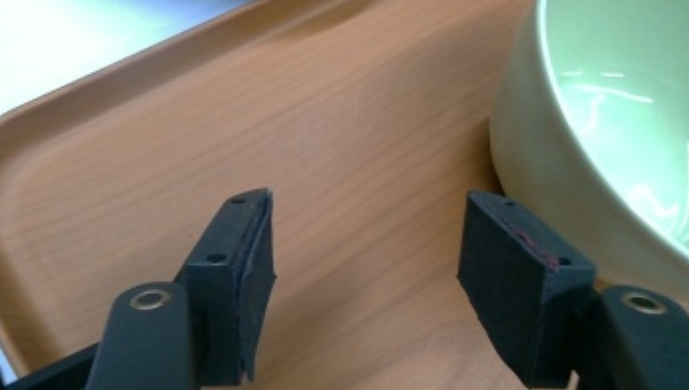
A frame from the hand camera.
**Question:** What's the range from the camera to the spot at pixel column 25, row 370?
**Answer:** Along the camera's viewing axis, the spot at pixel column 25, row 370 is 11.4cm out.

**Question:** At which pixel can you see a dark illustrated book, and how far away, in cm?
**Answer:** I don't see any dark illustrated book in this image.

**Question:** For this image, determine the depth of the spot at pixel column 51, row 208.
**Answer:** The spot at pixel column 51, row 208 lies at roughly 13.5cm from the camera.

